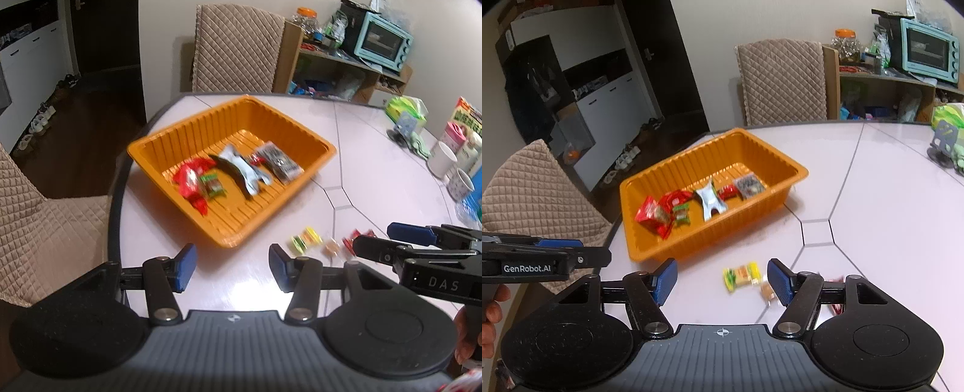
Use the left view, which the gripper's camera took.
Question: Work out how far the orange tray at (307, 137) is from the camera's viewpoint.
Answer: 0.393 m

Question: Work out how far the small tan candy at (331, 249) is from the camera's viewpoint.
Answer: 0.310 m

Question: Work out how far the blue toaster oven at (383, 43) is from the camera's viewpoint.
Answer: 0.982 m

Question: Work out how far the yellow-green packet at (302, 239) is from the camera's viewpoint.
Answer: 0.313 m

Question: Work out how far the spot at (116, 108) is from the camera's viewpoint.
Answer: 1.714 m

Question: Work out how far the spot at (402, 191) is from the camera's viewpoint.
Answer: 0.439 m

